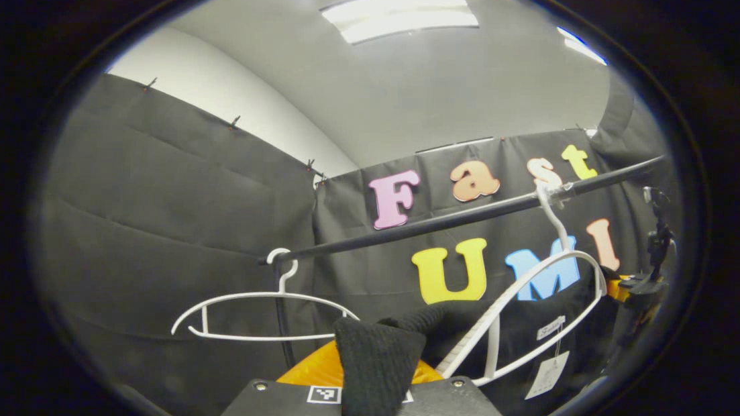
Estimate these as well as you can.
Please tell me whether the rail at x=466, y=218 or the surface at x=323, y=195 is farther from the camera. The surface at x=323, y=195 is the more distant one.
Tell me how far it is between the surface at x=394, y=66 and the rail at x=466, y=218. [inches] About 88.7 in apart.
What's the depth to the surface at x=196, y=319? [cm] Somewhere near 46.1 cm.
